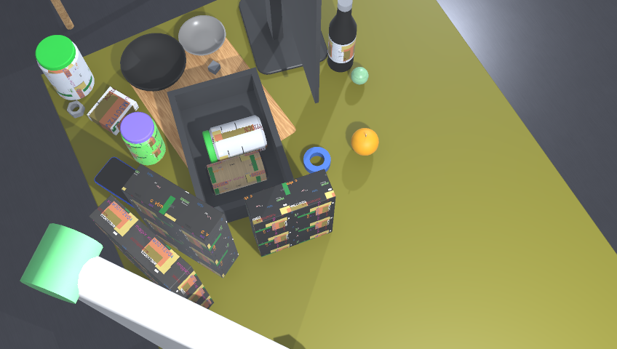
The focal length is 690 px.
Q: Can you tell how far the can at [236, 172] is from the camera?
Options: 0.89 m | 1.43 m | 2.30 m | 3.71 m
A: 1.43 m
Q: Depth estimate for the box at [112, 110], please.
Options: 1.53 m | 0.71 m | 0.33 m | 0.15 m
A: 1.53 m
Q: Let me know the depth of the bottle at [342, 38].
Options: 0.28 m | 1.47 m | 0.84 m | 0.48 m
A: 1.47 m
Q: how far away is the spot at pixel [254, 125] from the camera in this shot
Options: 1.46 m | 0.67 m
A: 1.46 m
Q: Camera-to-spot at pixel [92, 314] range?
Options: 2.11 m | 1.20 m
A: 2.11 m
Q: How much distance separates the camera from the spot at pixel [106, 296]?
Options: 0.73 m | 0.35 m
A: 0.73 m
Q: How far away does the spot at pixel [184, 139] sit from the point where this was shot?
Options: 0.76 m | 1.45 m
A: 1.45 m
